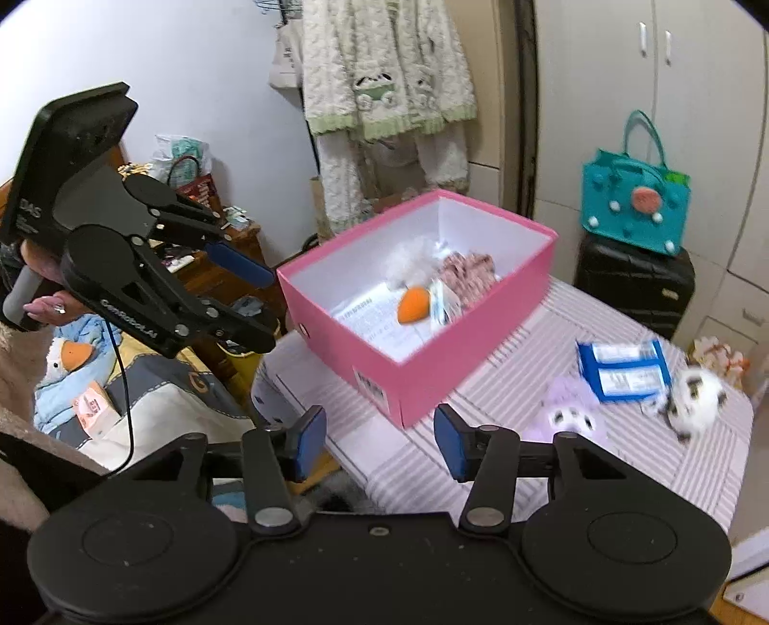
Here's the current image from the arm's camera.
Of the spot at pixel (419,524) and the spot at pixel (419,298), the spot at pixel (419,298) is lower.
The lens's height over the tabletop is 12.4 in.
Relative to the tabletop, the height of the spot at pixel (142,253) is 9.7 in.
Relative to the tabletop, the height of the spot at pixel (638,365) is 0.7 in.
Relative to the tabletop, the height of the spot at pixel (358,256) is 2.7 in.
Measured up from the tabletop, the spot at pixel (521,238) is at 3.1 in.
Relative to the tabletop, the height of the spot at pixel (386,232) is 3.2 in.
